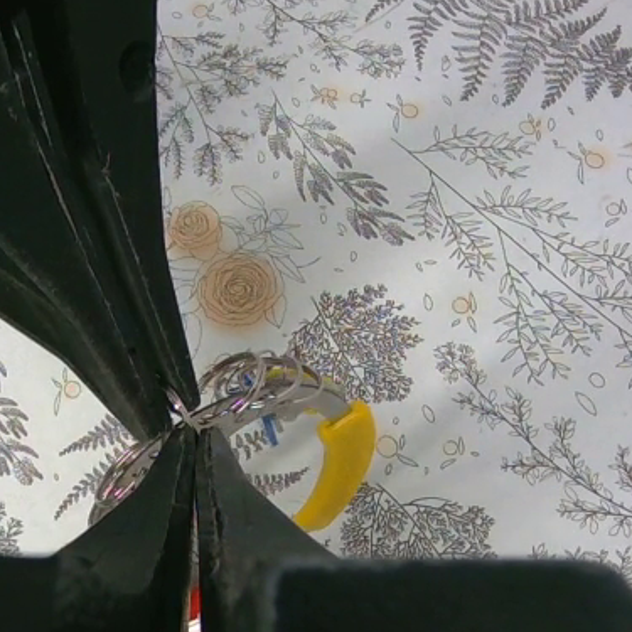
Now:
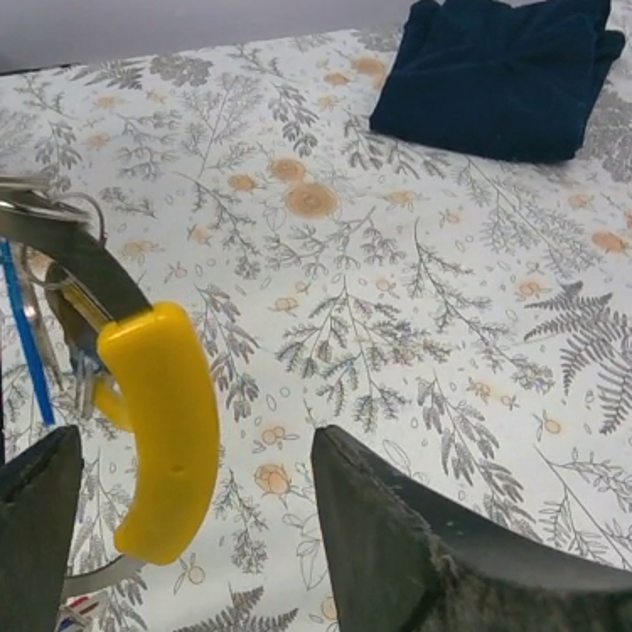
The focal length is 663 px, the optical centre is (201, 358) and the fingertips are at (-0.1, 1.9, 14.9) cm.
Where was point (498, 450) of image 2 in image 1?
[354, 157]
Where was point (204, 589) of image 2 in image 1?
[82, 400]
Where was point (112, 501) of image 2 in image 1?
out of view
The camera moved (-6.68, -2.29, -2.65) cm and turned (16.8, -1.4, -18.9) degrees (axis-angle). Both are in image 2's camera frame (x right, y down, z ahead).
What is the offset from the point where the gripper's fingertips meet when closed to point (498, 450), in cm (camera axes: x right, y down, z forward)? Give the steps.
In image 1: (354, 157)
Lens distortion: small
With the camera's turn undone = (354, 157) rotated by (-16.8, 1.4, 18.9) degrees = (390, 414)
Shift in x = 390 − 498 = -108 px
Pixels from centre = 390 − 201 = 189 px
Depth = (focal length × move right − pixels from centre × move ahead) ÷ shift = (663 × (-6.68) − 189 × (-2.65)) ÷ (-108) = (-4428.84 − (-500.85)) ÷ (-108) = -3927.99 ÷ (-108) = 36.4 cm
Right of the camera = (x − centre x) × depth ÷ focal length = (498 − 201) × 36.4 ÷ 663 = 16.3 cm
Down from the camera = (y − centre y) × depth ÷ focal length = (450 − 358) × 36.4 ÷ 663 = 5.1 cm
From the fingertips = (right, down, depth) − fingertips = (16.3, 5.1, 36.4) − (-0.1, 1.9, 14.9) = (16.4, 3.2, 21.5) cm
Would closing now pinch that exact spot? no
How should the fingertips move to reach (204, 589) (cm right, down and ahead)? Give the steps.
In image 1: (82, 400)
Lens distortion: small
With the camera's turn undone = (82, 400) rotated by (-16.8, 1.4, 18.9) degrees = (52, 559)
Shift in x = 52 − 204 = -152 px
Pixels from centre = 52 − 201 = -149 px
Depth = (focal length × move right − pixels from centre × move ahead) ÷ shift = (663 × (-6.68) − (-149) × (-2.65)) ÷ (-152) = (-4428.84 − 394.85) ÷ (-152) = -4823.69 ÷ (-152) = 31.7 cm
Right of the camera = (x − centre x) × depth ÷ focal length = (204 − 201) × 31.7 ÷ 663 = 0.1 cm
Down from the camera = (y − centre y) × depth ÷ focal length = (589 − 358) × 31.7 ÷ 663 = 11.0 cm
From the fingertips = (right, down, depth) − fingertips = (0.1, 11.0, 31.7) − (-0.1, 1.9, 14.9) = (0.2, 9.1, 16.8) cm
Would closing now pinch that exact spot? no
